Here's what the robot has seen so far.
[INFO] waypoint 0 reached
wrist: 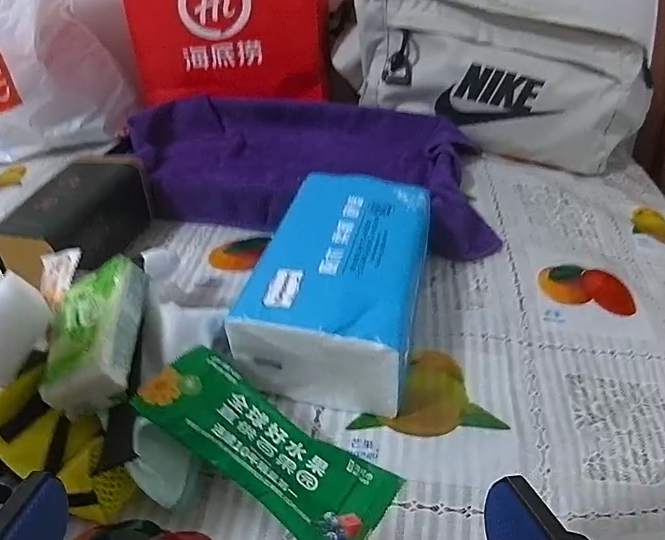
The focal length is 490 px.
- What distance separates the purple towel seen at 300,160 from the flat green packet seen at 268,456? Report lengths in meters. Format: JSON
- {"estimate_m": 0.339}
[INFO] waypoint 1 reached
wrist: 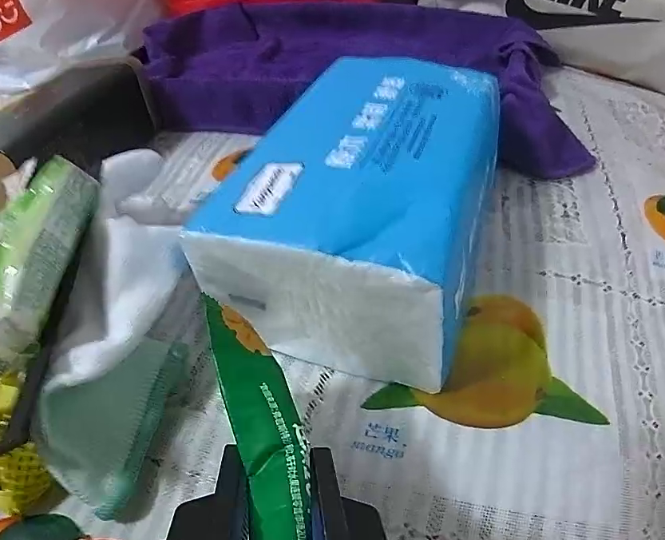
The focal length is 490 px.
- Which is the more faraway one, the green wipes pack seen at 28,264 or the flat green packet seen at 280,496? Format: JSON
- {"estimate": "green wipes pack"}
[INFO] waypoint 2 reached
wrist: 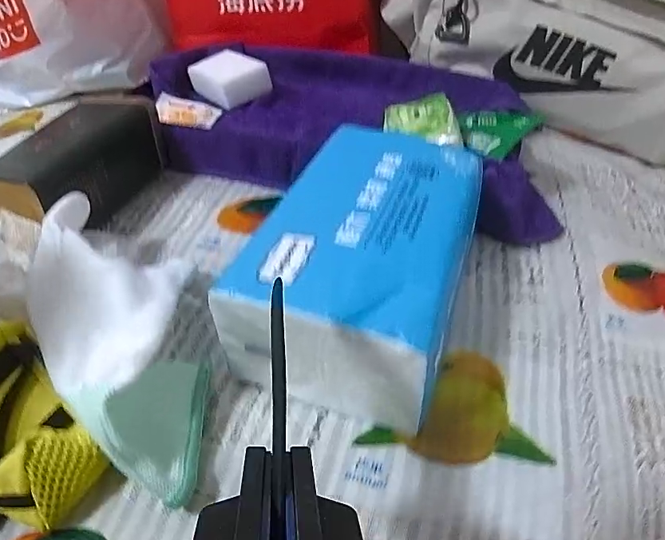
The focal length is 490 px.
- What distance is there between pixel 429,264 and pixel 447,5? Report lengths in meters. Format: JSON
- {"estimate_m": 0.357}
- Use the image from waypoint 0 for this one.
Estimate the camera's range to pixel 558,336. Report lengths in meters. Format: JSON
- {"estimate_m": 0.303}
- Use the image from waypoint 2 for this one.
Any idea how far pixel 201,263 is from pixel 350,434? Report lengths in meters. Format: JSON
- {"estimate_m": 0.140}
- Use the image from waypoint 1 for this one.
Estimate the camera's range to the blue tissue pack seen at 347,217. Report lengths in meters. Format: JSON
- {"estimate_m": 0.148}
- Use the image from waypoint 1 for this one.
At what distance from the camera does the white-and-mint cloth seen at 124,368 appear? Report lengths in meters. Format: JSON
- {"estimate_m": 0.146}
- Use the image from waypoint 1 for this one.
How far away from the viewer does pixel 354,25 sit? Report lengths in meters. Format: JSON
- {"estimate_m": 0.432}
